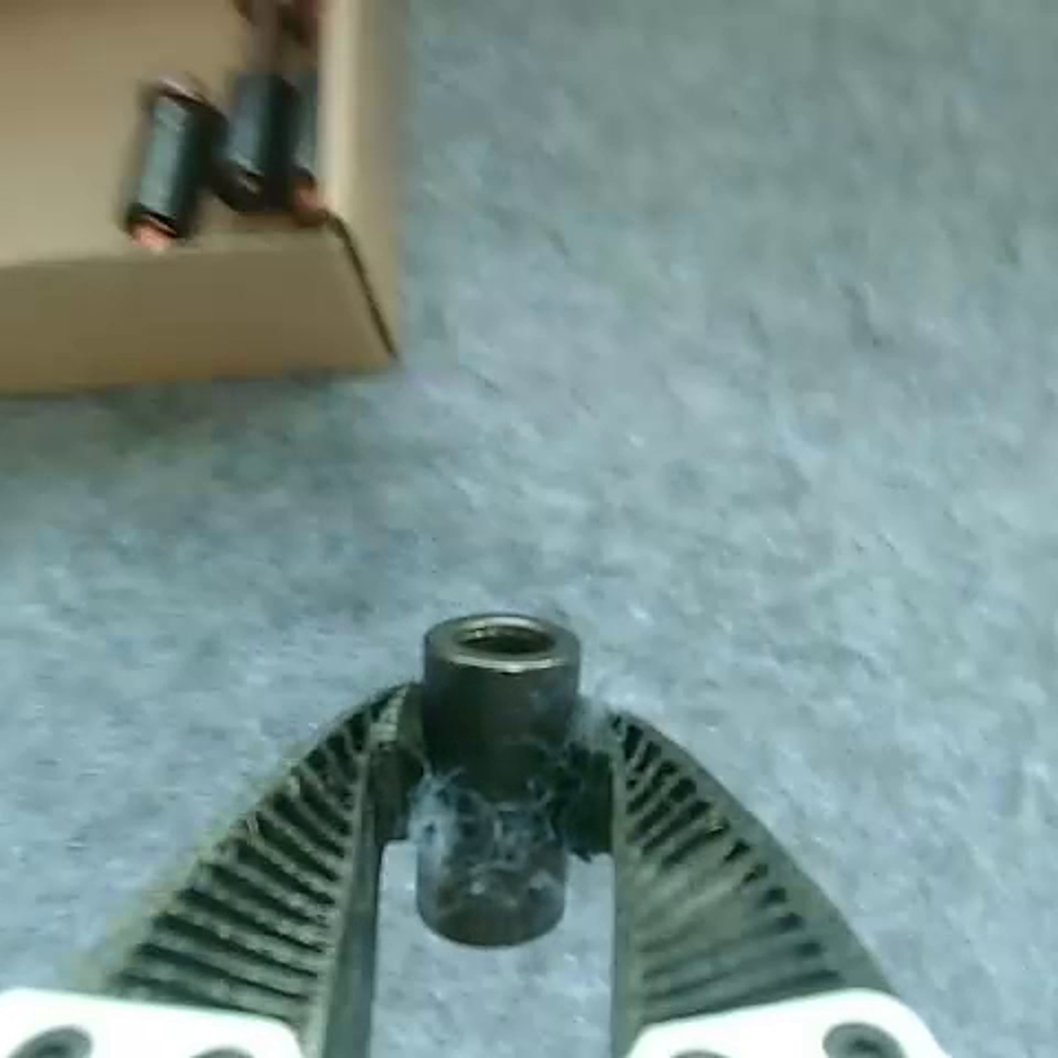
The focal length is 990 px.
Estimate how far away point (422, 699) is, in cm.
11.7
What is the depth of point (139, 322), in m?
0.227
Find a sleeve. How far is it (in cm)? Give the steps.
Position in the image: (497, 796)
Edges: (493, 947), (523, 617)
Size in the image = √((523 − 493)² + (947 − 617)²) = 331 px
True size ≈ 3.8 cm
Depth = focal length × true size / size in the image = 990 × 3.8 / 331 = 11.4 cm
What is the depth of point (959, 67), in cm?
27.5
